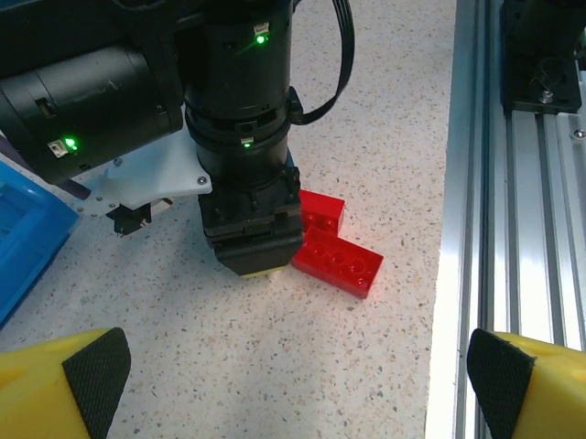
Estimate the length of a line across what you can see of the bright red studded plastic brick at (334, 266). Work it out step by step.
Physical size ≈ 3.4 cm
Edges: (328, 282), (346, 242)
Size in pixels = √((346 - 328)² + (282 - 242)²) = 44 px
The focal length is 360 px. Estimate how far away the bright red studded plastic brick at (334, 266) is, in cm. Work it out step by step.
Distance from the camera = focal length × physical size / size in pixels = 360 × 3.4 / 44 = 27.8 cm
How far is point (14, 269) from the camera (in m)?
0.273
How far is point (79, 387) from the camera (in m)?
0.074
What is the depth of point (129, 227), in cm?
23.2
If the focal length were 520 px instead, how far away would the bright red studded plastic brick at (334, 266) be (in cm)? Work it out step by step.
Distance from the camera = focal length × physical size / size in pixels = 520 × 3.4 / 44 = 40.2 cm
